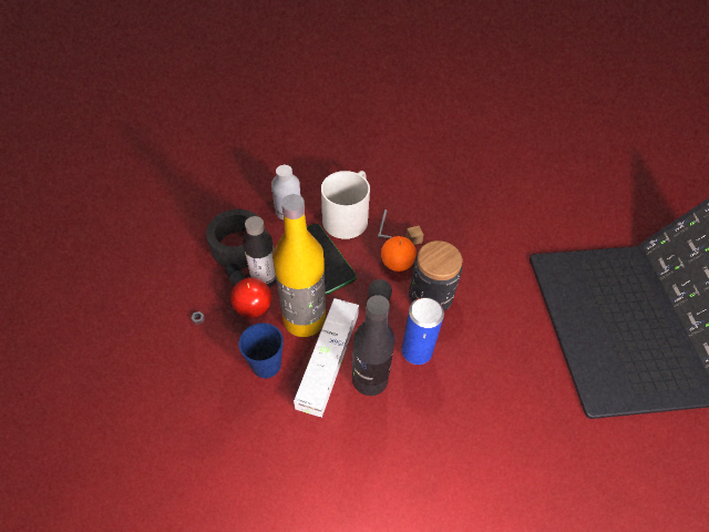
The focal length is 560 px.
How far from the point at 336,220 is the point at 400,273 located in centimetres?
15.7

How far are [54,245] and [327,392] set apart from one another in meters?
0.61

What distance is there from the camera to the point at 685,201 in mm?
1166

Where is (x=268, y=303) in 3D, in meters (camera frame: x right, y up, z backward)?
(-0.147, -0.064, -0.955)

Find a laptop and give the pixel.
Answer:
(635, 319)

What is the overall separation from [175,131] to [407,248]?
24.53 inches

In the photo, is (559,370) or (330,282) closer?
(559,370)

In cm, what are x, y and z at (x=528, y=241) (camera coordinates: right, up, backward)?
(34.3, 4.9, -109.5)

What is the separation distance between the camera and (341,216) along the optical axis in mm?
1035

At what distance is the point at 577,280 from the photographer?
1027 millimetres

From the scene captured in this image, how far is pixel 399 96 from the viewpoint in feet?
4.42

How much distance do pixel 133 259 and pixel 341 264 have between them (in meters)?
0.39

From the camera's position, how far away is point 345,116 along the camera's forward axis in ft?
4.26

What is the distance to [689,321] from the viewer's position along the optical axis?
95.8cm

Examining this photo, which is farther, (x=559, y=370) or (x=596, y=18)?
(x=596, y=18)

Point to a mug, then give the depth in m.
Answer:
(345,193), 1.110 m

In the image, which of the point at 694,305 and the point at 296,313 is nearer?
the point at 296,313

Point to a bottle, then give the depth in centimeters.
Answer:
(259, 251), 92.7 centimeters

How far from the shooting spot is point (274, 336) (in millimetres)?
896

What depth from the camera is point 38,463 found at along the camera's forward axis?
0.83 metres
